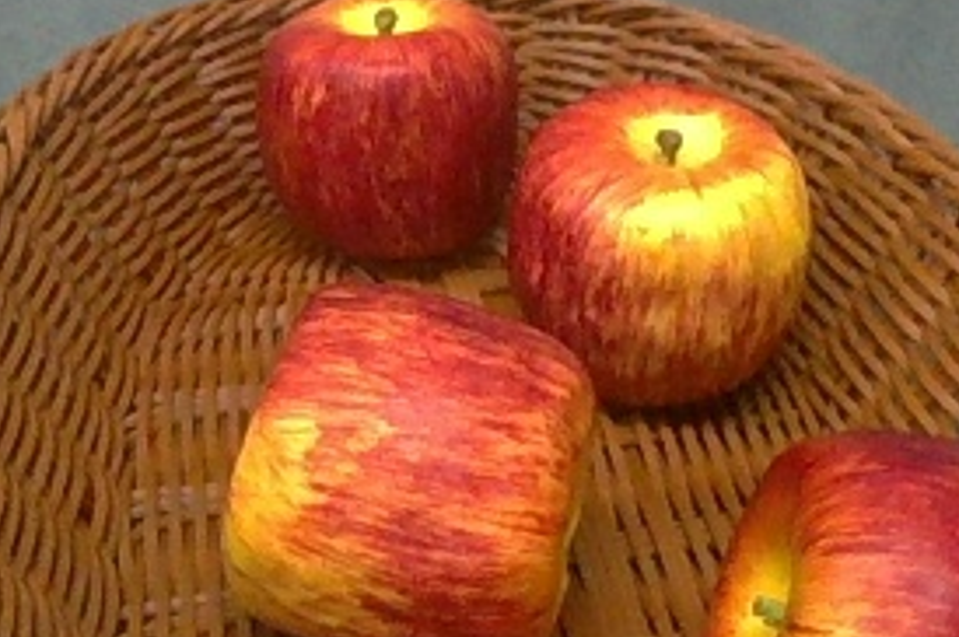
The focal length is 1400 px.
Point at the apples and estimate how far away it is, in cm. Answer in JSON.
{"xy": [659, 239], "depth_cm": 29.8}
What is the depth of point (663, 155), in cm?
31.1
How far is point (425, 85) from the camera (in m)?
0.344
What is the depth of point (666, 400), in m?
0.319
